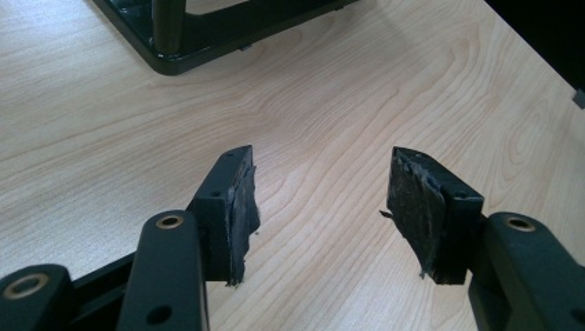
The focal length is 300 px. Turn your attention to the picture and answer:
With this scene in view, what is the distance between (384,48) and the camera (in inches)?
11.76

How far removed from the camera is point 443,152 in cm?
26.4

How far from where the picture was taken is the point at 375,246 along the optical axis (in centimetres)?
19.5

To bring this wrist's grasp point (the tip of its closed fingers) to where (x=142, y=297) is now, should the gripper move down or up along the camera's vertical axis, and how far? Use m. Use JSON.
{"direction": "down", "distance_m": 0.021}

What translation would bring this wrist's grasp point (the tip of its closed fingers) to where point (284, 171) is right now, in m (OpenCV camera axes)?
(-0.015, 0.002, 0.081)

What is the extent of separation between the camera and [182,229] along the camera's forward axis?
68 mm

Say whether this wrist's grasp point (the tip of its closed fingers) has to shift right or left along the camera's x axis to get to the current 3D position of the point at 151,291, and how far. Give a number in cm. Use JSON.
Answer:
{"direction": "left", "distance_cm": 3.4}

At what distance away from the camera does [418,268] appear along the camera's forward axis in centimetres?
20.0

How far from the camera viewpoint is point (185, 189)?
16.3cm

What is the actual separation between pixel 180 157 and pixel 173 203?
0.03m

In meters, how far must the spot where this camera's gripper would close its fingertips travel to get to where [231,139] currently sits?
0.09

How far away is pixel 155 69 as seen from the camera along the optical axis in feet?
0.61

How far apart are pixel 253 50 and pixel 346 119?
0.09 m

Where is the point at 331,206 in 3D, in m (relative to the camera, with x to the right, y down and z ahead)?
(0.025, 0.026, 0.195)

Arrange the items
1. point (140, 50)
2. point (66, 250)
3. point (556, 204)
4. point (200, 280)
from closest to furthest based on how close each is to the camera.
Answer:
point (200, 280)
point (66, 250)
point (140, 50)
point (556, 204)

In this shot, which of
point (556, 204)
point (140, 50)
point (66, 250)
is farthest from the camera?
point (556, 204)

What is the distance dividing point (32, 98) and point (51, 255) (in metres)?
0.08

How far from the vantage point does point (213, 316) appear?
14.2 cm

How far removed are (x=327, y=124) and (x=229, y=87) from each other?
2.97 inches

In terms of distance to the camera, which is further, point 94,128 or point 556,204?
point 556,204

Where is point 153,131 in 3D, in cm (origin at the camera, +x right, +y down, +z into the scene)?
(-7.9, -1.9, 17.1)

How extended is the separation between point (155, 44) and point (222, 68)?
4.6 cm

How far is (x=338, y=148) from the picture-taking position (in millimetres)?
218

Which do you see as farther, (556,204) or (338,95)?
(556,204)

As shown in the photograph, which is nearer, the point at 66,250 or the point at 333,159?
the point at 66,250

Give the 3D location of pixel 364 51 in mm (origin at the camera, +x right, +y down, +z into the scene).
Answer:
(68, -108, 283)

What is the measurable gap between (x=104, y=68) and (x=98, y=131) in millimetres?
44
